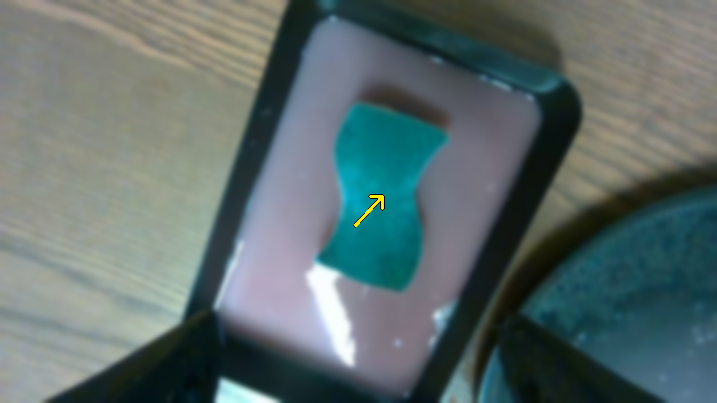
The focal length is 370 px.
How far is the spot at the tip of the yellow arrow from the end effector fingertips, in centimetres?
14.8
